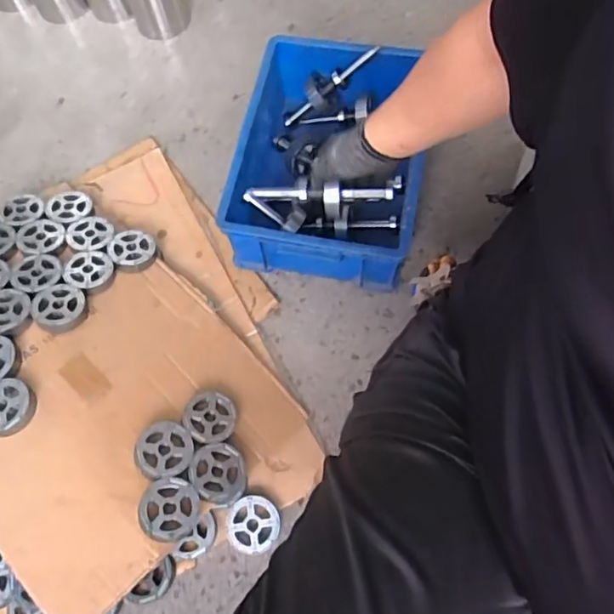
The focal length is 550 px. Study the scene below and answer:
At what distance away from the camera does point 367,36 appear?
1.199 meters

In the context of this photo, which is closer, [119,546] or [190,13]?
[119,546]

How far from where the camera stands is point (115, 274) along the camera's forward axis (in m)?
0.917

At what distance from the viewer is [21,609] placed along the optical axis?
781 mm

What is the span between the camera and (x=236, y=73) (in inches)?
45.59

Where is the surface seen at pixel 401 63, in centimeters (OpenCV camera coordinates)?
(16.9, -43.4, 98.5)

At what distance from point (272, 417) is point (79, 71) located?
905mm

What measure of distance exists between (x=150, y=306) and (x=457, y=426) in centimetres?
61.5

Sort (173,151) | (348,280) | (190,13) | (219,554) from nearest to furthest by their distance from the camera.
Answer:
(219,554), (348,280), (173,151), (190,13)

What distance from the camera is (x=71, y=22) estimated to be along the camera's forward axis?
4.208ft

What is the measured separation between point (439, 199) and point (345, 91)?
26.1 centimetres

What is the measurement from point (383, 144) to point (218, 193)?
471 millimetres

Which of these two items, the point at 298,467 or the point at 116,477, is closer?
the point at 116,477

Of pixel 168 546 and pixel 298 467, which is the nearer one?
pixel 168 546

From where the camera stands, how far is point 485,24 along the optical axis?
45.5 cm

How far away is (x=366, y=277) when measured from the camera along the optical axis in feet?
3.029

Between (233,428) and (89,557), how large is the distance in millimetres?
245

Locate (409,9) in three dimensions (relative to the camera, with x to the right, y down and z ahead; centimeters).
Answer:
(22.1, -64.1, 119.4)

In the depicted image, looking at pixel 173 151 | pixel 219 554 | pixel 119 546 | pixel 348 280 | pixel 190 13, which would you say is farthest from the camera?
pixel 190 13

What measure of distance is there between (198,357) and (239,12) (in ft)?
2.680

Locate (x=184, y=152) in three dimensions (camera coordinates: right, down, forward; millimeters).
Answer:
(-244, -306, 1098)

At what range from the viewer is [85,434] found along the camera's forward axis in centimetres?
76.4

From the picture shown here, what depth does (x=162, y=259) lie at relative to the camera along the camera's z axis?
956mm
